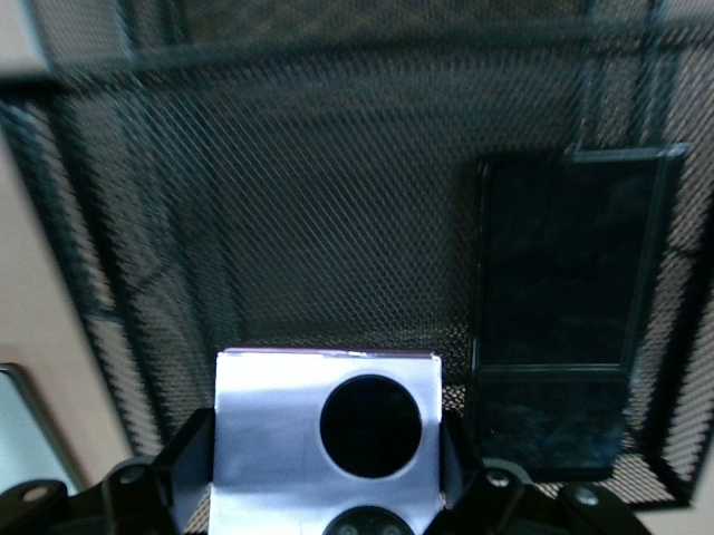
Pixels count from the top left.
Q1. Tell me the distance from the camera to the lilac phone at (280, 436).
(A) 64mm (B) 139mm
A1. B

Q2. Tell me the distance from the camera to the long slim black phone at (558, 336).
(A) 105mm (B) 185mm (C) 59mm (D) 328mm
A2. B

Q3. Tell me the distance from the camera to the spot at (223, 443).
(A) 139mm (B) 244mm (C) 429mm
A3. A

